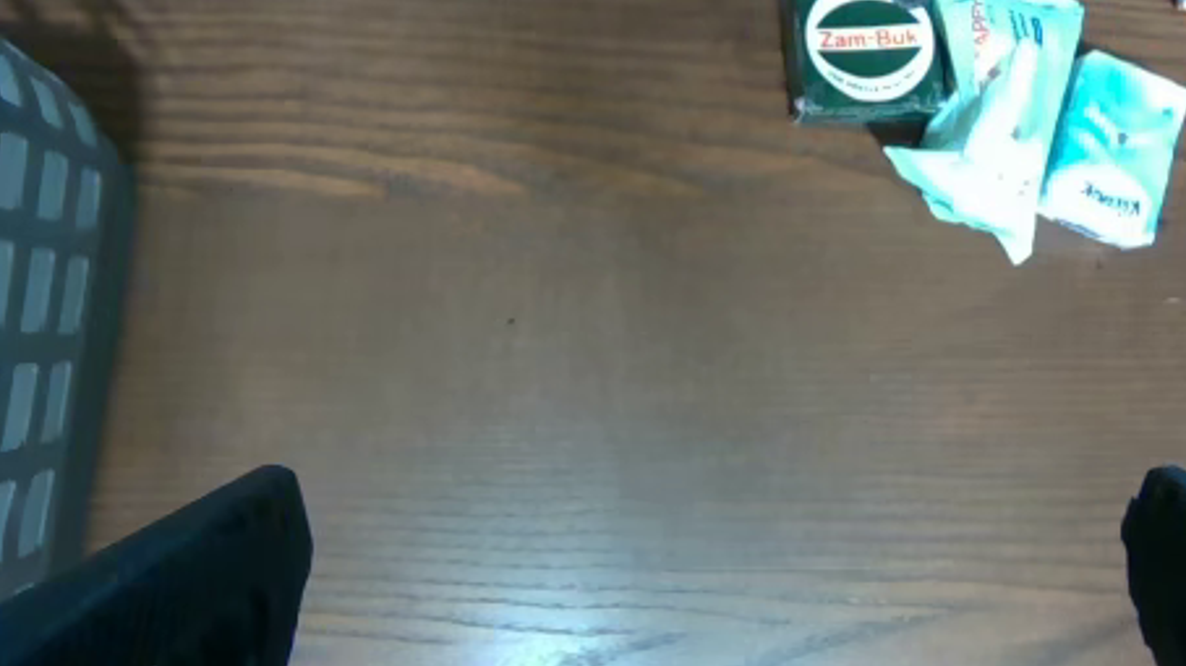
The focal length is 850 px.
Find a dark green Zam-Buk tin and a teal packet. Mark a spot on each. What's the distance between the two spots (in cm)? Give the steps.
Dark green Zam-Buk tin: at (868, 71), depth ~ 36.0 cm
Teal packet: at (1129, 103), depth ~ 36.5 cm
Offset in the image plane ~ 11.5 cm
Depth offset = 36.5 - 36.0 = 0.5 cm
Straight-line distance = sqrt(offset in the image plane**2 + depth offset**2) = sqrt(11.5**2 + 0.5**2) = 11.5 cm
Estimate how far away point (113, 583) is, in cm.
6.7
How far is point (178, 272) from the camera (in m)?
0.343
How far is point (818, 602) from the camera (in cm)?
34.8
